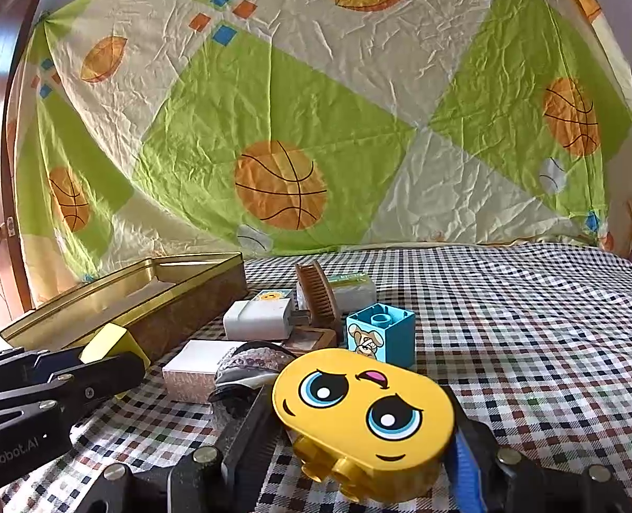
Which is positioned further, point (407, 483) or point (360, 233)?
point (360, 233)

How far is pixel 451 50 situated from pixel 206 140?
1.457 feet

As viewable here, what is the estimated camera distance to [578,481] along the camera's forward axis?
0.046m

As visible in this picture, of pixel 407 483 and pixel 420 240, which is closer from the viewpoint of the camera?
pixel 407 483

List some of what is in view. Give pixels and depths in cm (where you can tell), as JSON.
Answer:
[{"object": "gold tin", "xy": [130, 304]}, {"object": "yellow face brick", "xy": [365, 409], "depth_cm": 8.9}, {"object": "yellow block", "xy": [112, 343], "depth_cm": 13.7}]

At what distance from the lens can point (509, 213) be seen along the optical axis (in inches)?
19.07

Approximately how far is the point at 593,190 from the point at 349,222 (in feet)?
1.526

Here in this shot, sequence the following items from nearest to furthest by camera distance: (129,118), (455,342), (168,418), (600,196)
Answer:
1. (168,418)
2. (455,342)
3. (600,196)
4. (129,118)

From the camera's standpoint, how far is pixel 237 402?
0.451 feet

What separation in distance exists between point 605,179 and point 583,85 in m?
0.192

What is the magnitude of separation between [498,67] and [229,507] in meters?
0.639

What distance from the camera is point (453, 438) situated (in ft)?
0.252

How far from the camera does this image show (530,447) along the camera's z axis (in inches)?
4.33

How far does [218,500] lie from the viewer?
2.30 inches

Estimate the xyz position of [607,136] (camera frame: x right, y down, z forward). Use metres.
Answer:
(0.555, -0.276, 0.414)

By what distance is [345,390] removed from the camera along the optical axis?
9.7 centimetres

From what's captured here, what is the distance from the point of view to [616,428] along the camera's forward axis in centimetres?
9.8

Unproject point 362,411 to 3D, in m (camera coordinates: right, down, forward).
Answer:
(0.013, 0.046, 0.089)
